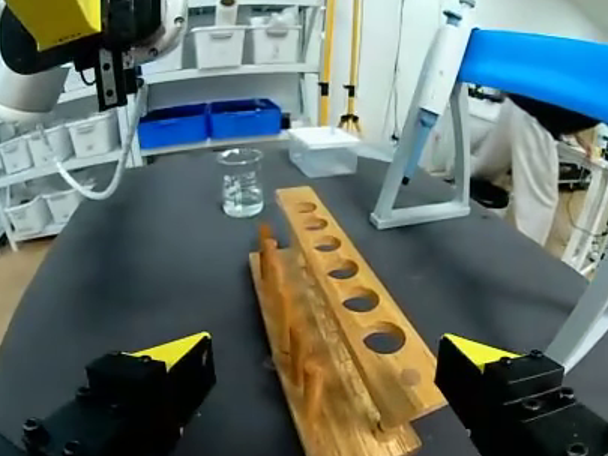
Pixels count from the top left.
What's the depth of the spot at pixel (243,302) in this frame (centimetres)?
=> It's roughly 29.2 centimetres from the lens.
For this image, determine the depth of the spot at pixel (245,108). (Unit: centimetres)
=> About 207.4 centimetres from the camera.
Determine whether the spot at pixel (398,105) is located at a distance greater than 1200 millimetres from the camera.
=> yes
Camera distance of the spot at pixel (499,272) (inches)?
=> Approximately 12.6 inches.
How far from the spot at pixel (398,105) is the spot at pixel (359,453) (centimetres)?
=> That's roughly 273.3 centimetres.
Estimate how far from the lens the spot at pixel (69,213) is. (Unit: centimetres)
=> Around 168.8 centimetres.
